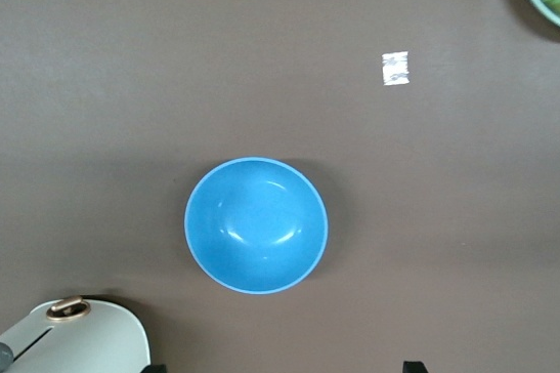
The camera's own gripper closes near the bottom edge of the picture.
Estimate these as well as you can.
Which way and how far, horizontally and vertically, to line the fingers up with the blue bowl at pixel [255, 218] in cm?
Just 5.0 cm left and 4.1 cm up.

Approach-axis distance from fingertips to the blue bowl, please. (Unit: cm)
26.1 cm forward.

